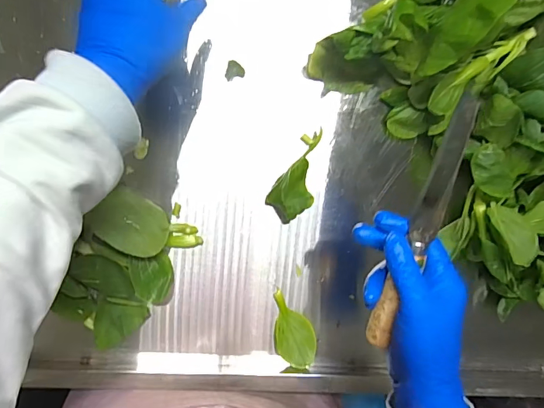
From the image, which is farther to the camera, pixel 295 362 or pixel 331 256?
pixel 331 256

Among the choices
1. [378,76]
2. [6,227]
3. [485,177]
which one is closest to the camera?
[6,227]

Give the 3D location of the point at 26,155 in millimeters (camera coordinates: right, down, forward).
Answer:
(-135, -27, 223)

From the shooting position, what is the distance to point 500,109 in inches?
14.57

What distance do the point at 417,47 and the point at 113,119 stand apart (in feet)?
0.879

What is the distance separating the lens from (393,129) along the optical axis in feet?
1.403

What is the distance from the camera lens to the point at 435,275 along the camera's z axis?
320mm

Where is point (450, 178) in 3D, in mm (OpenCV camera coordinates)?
(126, -18, 303)

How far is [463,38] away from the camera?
1.051 feet

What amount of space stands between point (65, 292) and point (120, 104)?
0.718 ft

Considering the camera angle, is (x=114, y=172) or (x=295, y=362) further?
(x=295, y=362)

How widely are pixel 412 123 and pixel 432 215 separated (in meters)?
0.137

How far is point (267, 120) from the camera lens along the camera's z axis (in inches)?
38.09

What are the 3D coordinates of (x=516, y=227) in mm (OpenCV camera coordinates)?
(231, 22, 409)

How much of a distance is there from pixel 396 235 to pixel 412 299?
0.047m

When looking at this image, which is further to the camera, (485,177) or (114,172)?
(485,177)

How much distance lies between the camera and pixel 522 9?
1.174 feet

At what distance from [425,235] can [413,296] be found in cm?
4.8

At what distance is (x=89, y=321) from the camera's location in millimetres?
414

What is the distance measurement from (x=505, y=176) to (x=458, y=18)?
145mm

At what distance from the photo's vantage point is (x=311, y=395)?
1.633ft

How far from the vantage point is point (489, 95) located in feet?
1.277

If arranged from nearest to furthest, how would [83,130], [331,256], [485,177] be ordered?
[83,130], [485,177], [331,256]
